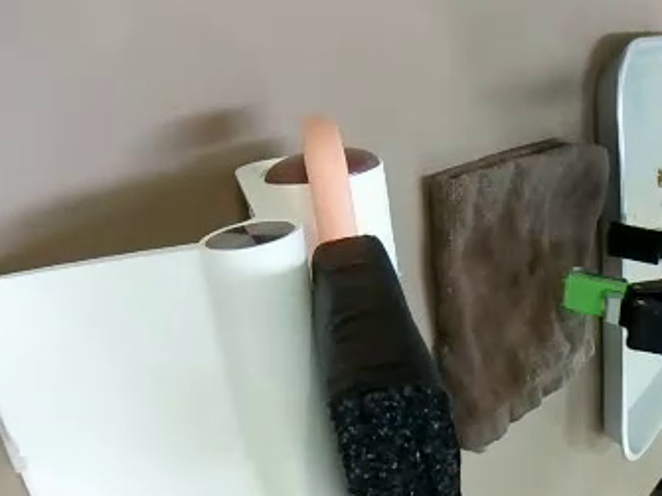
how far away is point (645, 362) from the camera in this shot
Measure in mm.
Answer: 637 mm
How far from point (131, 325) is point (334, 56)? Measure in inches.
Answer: 6 in
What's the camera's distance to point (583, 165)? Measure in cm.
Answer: 44 cm
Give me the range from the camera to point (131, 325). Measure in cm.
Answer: 19 cm
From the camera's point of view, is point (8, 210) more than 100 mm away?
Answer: Yes
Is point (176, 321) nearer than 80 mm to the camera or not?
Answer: No
